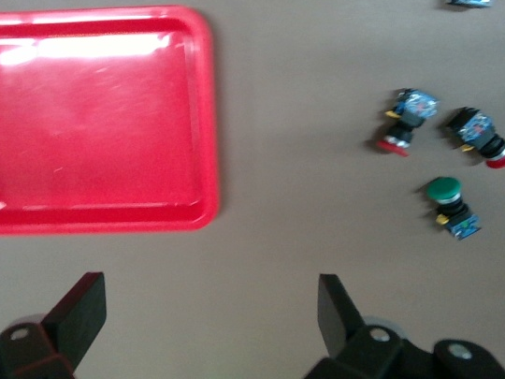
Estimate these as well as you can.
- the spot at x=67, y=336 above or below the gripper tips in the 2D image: below
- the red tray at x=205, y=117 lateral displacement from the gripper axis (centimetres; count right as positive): -2.4
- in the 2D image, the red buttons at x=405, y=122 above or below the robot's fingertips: above
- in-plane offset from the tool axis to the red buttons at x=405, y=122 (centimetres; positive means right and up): +20.9, +8.2
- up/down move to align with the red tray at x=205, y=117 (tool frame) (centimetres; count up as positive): +8.7
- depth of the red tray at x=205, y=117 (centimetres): 41.6
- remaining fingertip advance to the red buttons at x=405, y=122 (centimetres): 26.6
